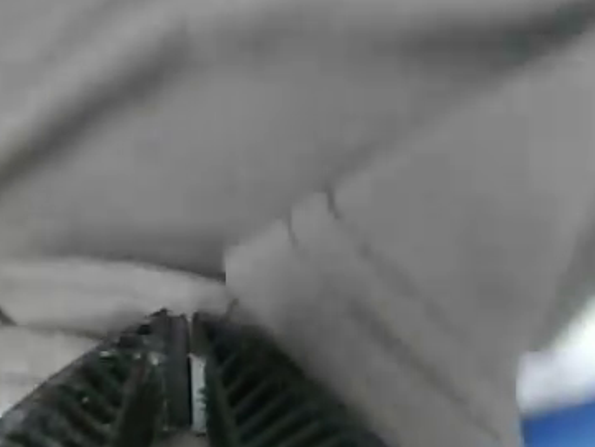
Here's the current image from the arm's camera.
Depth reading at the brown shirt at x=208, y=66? 0.127 meters
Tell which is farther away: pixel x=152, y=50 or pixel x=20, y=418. pixel x=152, y=50
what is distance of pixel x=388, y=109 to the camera 0.128 meters
